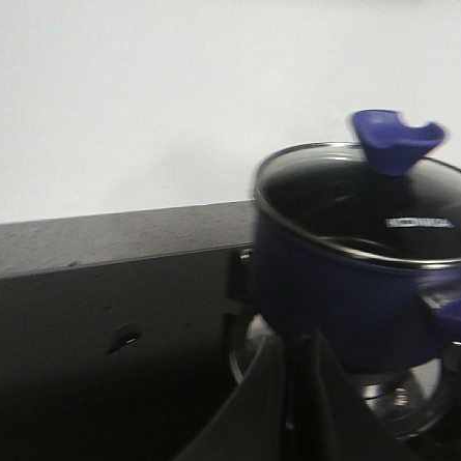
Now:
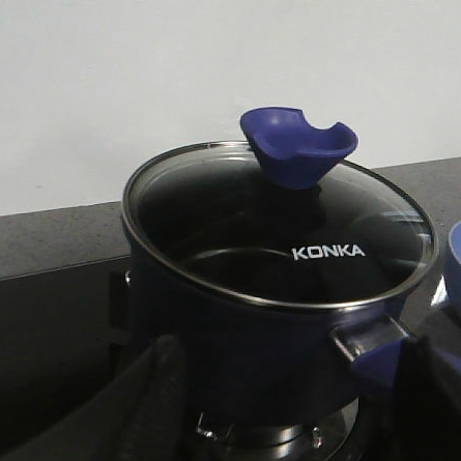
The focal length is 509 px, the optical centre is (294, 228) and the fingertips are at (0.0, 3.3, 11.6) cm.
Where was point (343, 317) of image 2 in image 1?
[430, 274]
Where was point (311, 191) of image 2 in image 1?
[406, 179]
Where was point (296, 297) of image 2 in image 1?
[391, 255]
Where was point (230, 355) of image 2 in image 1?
[334, 304]
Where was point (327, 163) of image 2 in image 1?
[421, 151]
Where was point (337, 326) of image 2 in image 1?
[425, 283]
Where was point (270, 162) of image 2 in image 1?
[373, 150]
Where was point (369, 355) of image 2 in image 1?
[453, 304]
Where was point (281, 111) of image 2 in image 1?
[382, 113]
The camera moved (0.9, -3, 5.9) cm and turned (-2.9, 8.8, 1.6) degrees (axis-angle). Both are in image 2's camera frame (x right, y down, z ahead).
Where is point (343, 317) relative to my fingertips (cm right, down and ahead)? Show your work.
Match in image 1: (430, 274)
Lens distortion: small
Without the rotation = (430, 274) rotated by (2.9, -8.8, -1.6) degrees = (349, 245)
Disparity in y = 245 − 317 = -72 px
Pixels from centre = 245 − 228 = 17 px
Depth = (focal length × move down − pixels from centre × move ahead) / disparity = (509 × (-3) − 17 × 5.9) / (-72) = (-1527 − 100.3) / (-72) = -1627.3 / (-72) = 22.6 cm
Right of the camera = (x − centre x) × depth / focal length = (343 − 294) × 22.6 / 509 = 2.2 cm
Down from the camera = (y − centre y) × depth / focal length = (317 − 228) × 22.6 / 509 = 4.0 cm
From the fingertips = (right, down, depth) − fingertips = (2.2, 4.0, 22.6) − (0.0, 3.3, 11.6) = (2.2, 0.7, 11.0) cm
Is that point where the fingertips would close? no
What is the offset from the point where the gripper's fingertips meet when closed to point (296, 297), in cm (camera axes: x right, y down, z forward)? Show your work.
Match in image 1: (391, 255)
Lens distortion: small
Without the rotation = (391, 255) rotated by (2.9, -8.8, -1.6) degrees = (312, 227)
Disparity in y = 227 − 297 = -70 px
Pixels from centre = 227 − 228 = -1 px
Depth = (focal length × move down − pixels from centre × move ahead) / disparity = (509 × (-3) − (-1) × 5.9) / (-70) = (-1527 − (-5.9)) / (-70) = -1521.1 / (-70) = 21.7 cm
Right of the camera = (x − centre x) × depth / focal length = (296 − 294) × 21.7 / 509 = 0.1 cm
Down from the camera = (y − centre y) × depth / focal length = (297 − 228) × 21.7 / 509 = 2.9 cm
From the fingertips = (right, down, depth) − fingertips = (0.1, 2.9, 21.7) − (0.0, 3.3, 11.6) = (0.1, -0.4, 10.1) cm
Is that point where the fingertips would close? no
